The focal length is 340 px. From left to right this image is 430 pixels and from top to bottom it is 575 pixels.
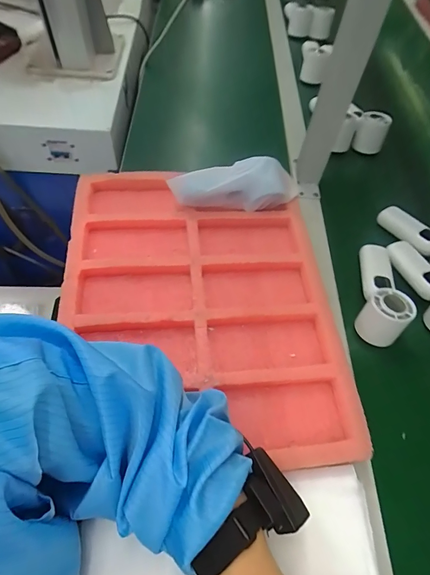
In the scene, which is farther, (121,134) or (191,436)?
(121,134)

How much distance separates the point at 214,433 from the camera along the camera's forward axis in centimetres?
27.5

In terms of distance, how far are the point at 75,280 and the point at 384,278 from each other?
0.41m

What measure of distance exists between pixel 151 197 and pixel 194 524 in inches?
17.12

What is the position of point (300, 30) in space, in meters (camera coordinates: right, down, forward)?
(0.225, -0.671, 0.934)

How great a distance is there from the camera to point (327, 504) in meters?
0.32

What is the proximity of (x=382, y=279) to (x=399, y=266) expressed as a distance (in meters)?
0.05

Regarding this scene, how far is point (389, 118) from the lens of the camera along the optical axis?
636mm

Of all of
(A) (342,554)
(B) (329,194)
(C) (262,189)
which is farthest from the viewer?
(B) (329,194)

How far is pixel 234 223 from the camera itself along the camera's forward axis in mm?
511

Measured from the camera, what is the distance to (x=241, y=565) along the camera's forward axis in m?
0.24

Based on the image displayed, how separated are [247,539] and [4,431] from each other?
7.85 inches

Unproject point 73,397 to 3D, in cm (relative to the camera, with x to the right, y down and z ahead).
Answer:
(-9.6, 7.5, 23.0)

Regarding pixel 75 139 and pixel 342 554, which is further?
pixel 75 139

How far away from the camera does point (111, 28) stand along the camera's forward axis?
83.4cm

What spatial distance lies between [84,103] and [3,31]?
203mm

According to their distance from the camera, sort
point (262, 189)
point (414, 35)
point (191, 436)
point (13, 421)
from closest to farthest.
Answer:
point (13, 421), point (191, 436), point (262, 189), point (414, 35)

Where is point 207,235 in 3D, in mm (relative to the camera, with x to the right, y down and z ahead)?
(-11, -74, 497)

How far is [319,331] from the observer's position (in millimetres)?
426

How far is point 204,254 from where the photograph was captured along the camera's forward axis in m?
0.47

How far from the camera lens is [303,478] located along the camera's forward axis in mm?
333

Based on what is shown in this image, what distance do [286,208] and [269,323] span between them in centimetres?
19.7

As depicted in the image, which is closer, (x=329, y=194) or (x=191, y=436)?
(x=191, y=436)
